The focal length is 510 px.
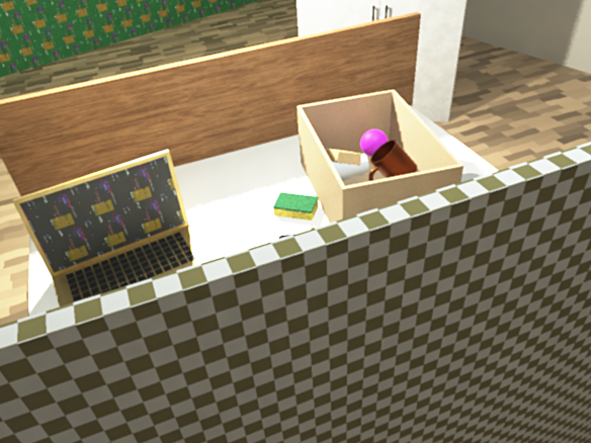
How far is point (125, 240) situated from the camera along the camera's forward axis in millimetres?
1148

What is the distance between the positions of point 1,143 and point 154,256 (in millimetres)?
489

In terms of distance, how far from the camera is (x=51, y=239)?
1062 millimetres

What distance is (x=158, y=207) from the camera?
1.15m

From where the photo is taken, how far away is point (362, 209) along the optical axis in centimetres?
106.4

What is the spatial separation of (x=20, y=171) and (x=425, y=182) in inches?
39.07

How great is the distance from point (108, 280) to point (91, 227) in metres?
0.12

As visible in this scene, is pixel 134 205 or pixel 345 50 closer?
pixel 134 205

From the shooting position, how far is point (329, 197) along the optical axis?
1148mm

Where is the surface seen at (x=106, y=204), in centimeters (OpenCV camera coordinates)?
(-40.4, -3.6, 108.8)

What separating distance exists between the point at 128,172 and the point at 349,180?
0.56 m

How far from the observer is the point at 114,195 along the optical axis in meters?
1.09

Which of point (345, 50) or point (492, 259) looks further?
point (345, 50)

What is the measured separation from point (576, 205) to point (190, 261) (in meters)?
0.83

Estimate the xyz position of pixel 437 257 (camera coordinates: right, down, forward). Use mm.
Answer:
(112, 28, 402)

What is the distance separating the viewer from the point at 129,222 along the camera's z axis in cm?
113.2

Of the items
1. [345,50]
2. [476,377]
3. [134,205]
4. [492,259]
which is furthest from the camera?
[345,50]

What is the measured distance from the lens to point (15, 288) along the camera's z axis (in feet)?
6.57

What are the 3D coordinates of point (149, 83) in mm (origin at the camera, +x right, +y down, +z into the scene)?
(-368, -347, 1285)

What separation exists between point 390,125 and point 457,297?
1013mm

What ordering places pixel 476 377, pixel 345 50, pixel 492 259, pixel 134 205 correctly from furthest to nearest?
pixel 345 50 → pixel 134 205 → pixel 476 377 → pixel 492 259

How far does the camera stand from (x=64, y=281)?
3.567 feet
